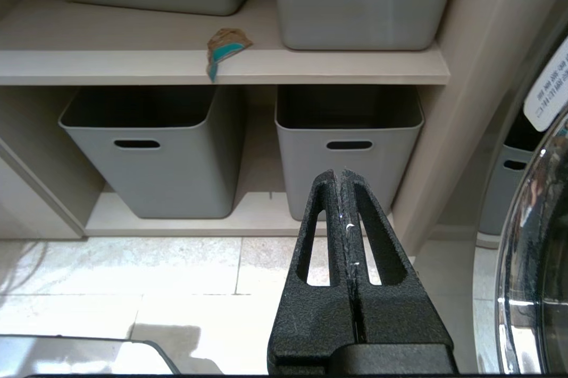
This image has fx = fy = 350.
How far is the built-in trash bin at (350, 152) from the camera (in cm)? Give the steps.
Actual size ≈ 23.4 cm
Edge pixels: (281, 152), (410, 152)
Size in the image = 410 - 281 = 129 px
Distance = focal length * actual size / size in the image = 350 * 23.4 / 129 = 63.5 cm
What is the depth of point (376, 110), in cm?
84.0
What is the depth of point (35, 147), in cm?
64.8
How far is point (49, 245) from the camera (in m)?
0.814
